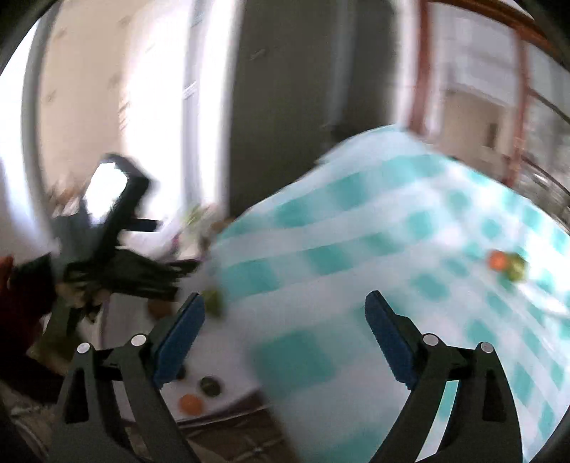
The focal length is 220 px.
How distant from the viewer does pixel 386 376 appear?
0.156m

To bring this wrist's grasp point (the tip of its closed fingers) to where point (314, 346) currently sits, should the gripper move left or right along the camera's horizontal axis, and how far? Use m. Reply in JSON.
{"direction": "right", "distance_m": 0.025}

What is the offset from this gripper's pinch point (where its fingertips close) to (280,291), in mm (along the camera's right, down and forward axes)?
(-8, 25, 112)

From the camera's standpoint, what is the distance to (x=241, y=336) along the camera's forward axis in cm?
18.9

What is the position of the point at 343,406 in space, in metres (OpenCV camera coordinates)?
(0.047, 0.138, 0.135)

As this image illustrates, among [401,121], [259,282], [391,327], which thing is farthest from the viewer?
[401,121]

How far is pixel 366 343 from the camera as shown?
189 millimetres

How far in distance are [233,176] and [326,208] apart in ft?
3.016

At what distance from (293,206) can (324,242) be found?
8.4cm

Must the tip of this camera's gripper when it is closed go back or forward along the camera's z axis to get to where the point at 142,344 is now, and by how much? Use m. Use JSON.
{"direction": "back", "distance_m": 0.070}

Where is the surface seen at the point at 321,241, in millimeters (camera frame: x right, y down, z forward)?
(53, 7, 335)

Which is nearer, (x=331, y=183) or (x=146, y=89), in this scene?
(x=331, y=183)

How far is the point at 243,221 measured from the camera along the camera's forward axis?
0.351 metres

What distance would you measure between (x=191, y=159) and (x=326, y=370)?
1.411m

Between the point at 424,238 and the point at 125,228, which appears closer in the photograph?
the point at 125,228

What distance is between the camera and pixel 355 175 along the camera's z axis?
35.9cm

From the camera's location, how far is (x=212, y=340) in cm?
39.9

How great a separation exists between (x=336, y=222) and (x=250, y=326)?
23.5 centimetres

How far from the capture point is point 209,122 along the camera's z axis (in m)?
1.083

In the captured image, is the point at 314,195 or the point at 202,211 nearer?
the point at 314,195

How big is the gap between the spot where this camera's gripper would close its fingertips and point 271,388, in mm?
90

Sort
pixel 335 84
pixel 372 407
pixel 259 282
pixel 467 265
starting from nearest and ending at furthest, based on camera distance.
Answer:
pixel 372 407 < pixel 259 282 < pixel 467 265 < pixel 335 84

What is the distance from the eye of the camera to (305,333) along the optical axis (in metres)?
0.198

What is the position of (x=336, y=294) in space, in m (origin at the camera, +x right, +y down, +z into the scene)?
(0.058, 0.067, 0.245)

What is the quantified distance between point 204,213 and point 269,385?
122.6 cm

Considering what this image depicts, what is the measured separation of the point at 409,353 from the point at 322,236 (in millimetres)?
286

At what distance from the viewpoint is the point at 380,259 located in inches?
12.24
